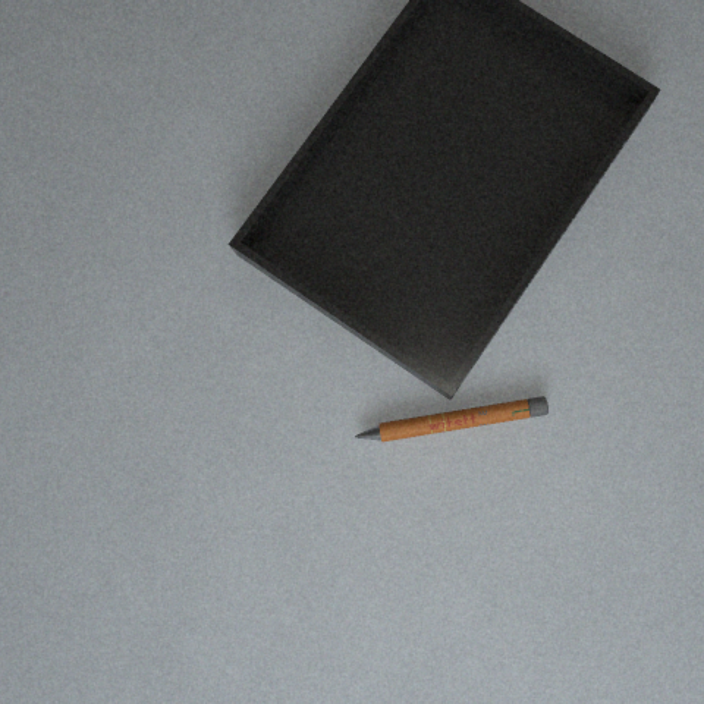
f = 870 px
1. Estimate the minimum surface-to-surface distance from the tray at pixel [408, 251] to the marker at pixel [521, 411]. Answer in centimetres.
0.8
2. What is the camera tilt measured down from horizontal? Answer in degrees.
80
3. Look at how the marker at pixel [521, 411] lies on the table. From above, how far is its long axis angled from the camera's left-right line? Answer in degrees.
9
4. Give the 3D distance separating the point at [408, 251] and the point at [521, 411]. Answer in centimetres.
14.0
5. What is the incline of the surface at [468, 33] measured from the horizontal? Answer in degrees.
0
